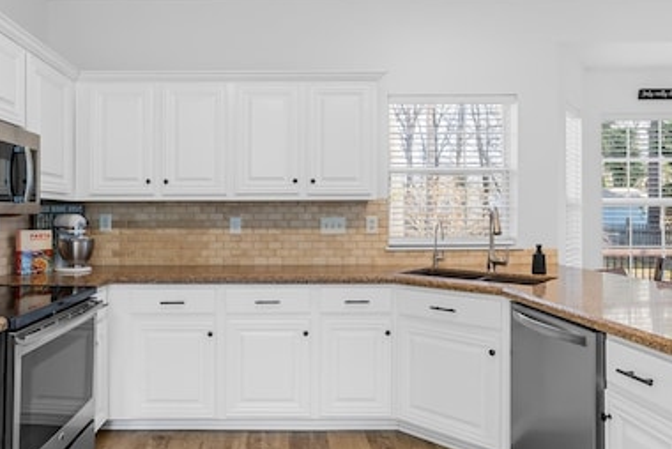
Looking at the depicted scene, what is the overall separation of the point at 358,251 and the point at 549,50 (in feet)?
6.23

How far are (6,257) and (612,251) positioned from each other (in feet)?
15.4

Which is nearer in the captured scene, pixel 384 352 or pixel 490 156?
pixel 384 352

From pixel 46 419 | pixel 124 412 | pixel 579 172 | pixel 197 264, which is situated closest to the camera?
pixel 46 419

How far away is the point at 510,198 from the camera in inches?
160

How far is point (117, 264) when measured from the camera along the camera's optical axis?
12.5 ft

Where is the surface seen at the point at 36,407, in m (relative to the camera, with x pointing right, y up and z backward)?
(-1.13, -0.69, -2.09)

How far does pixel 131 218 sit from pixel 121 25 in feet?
4.32

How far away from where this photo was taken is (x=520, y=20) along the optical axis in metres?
4.04

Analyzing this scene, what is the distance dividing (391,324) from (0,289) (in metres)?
2.04

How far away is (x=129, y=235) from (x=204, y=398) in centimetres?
129

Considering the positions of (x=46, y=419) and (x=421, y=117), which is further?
(x=421, y=117)

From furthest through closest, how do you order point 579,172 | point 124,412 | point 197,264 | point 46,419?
1. point 579,172
2. point 197,264
3. point 124,412
4. point 46,419

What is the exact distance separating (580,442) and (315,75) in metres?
2.45

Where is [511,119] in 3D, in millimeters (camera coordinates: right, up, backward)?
(1200, 725, -4072)

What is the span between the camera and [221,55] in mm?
3884

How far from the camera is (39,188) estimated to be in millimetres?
2942

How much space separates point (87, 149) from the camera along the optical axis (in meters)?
3.51

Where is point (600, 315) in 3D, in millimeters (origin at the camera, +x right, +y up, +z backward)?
(914, -317, -2075)

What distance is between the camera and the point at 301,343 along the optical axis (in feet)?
10.7

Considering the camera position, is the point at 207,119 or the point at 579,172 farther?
the point at 579,172

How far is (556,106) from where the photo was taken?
4.06m

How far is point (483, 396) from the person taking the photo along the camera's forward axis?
291 centimetres
